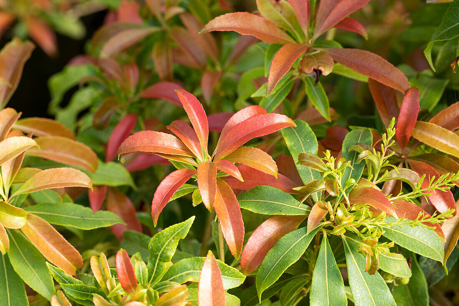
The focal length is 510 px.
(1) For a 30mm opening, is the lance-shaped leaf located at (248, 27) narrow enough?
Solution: Yes.
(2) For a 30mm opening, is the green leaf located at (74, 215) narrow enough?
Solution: Yes.
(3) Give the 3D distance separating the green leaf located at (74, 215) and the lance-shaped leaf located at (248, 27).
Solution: 16.1cm.
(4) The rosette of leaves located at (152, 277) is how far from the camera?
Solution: 27.9cm.
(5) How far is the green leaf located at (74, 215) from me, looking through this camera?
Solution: 31.6cm.
